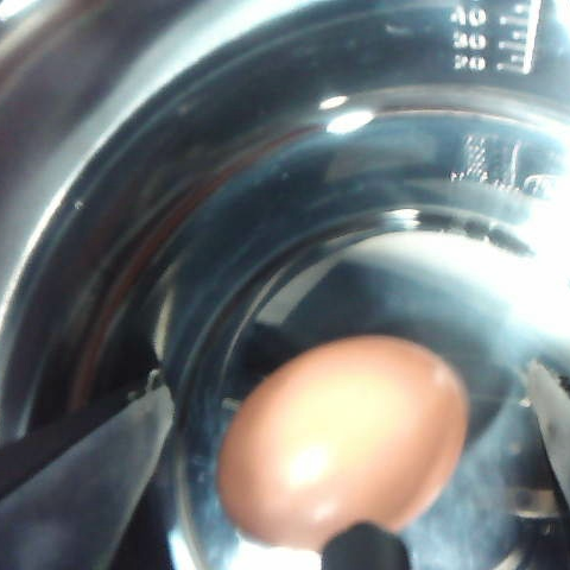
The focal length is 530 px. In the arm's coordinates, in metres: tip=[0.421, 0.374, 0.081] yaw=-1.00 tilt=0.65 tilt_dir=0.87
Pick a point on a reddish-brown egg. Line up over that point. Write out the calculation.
Reddish-brown egg: pixel (343, 437)
Going straight down, the gripper lands at: (355, 386)
Gap right in the picture ≈ 0.004 m
Gap up in the picture ≈ -0.011 m
Picture right, in the arm's axes = (cos(yaw), sin(yaw)) = (cos(-1.00), sin(-1.00)) = (0.540, -0.841)
Picture up, in the arm's axes = (-sin(yaw), cos(yaw)) = (0.841, 0.540)
Move = gap right * picture right + gap up * picture up = 0.004 * (0.540, -0.841) + (-0.011) * (0.841, 0.540) = (-0.007, -0.009) m
Goal = tip + move = (0.421, 0.374) + (-0.007, -0.009) = (0.414, 0.365) m
Distance to move = sqrt((-0.007)^2 + (-0.009)^2) = 0.011 m
Lined up already (within 0.02 m)? 0.011 < 0.02, so yes
